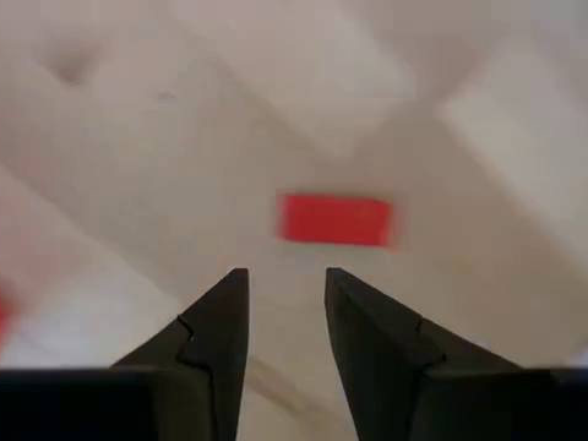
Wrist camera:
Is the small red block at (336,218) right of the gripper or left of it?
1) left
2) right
2
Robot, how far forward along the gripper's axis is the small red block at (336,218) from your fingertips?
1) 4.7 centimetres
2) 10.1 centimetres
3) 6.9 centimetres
3
